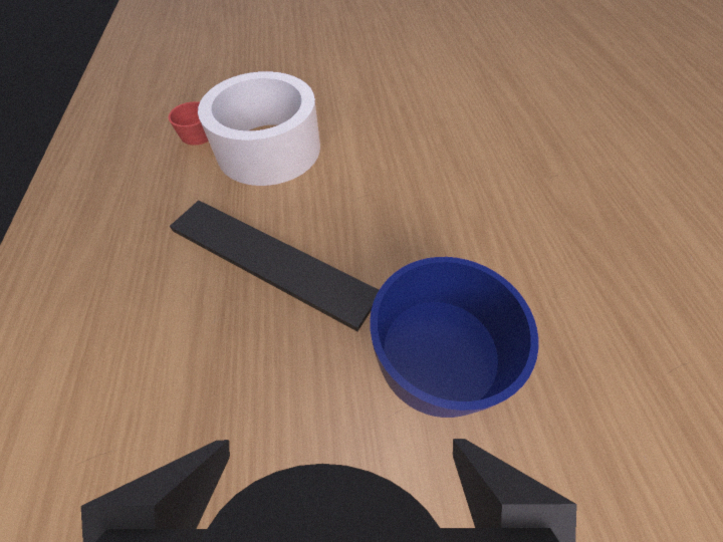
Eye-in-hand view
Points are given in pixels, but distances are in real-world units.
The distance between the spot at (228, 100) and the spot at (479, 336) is 29 centimetres.
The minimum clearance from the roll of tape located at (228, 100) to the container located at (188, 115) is 1 centimetre.
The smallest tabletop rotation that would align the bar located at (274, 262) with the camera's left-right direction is 31°.
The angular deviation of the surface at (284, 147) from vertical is 0°.
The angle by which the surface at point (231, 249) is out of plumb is 90°.
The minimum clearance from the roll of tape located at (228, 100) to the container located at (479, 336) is 15 centimetres.
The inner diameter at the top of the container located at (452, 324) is 8 centimetres.
